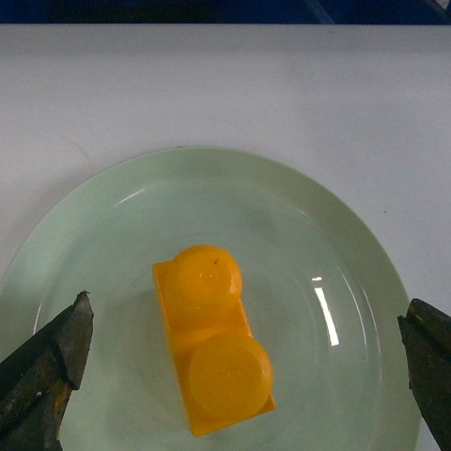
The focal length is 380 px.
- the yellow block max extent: 5.6cm
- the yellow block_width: 2.8cm
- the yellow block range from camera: 12.2cm
